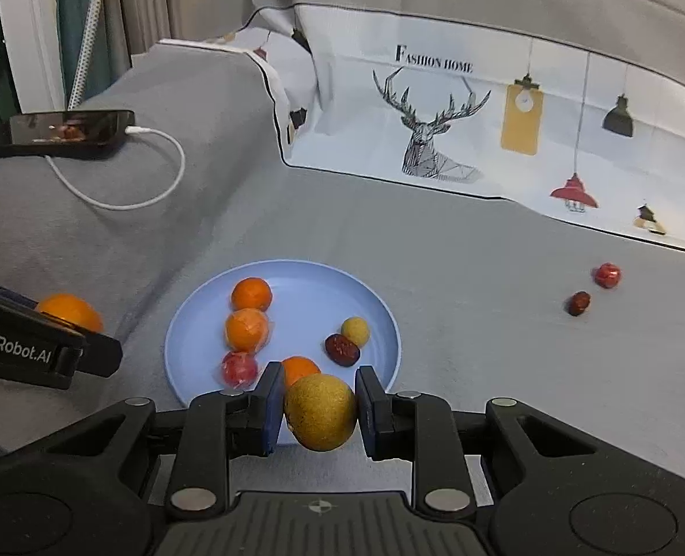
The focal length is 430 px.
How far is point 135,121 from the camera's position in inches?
14.13

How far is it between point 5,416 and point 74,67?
2.857 feet

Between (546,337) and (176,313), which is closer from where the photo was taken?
(176,313)

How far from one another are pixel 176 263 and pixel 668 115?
2.467ft

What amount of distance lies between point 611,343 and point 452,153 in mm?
372

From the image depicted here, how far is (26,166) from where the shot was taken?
298 millimetres

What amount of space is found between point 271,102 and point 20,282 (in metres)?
0.411

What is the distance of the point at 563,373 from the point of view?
14.22 inches

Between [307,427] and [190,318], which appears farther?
[190,318]

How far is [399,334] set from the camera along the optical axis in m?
0.397

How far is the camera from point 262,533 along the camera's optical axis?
0.051 m

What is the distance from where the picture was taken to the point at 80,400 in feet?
0.969

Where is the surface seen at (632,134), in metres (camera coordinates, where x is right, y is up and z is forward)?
(0.472, 0.229, 0.552)

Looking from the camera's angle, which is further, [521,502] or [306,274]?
[306,274]

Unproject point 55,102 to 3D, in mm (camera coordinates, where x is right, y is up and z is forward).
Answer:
(-735, 454, 860)

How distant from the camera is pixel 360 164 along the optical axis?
0.627 m

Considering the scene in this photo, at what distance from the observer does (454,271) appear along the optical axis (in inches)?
18.30

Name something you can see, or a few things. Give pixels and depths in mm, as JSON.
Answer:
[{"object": "plate", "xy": [383, 313], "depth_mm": 381}, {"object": "yellow-brown fruit", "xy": [321, 411], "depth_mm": 122}]
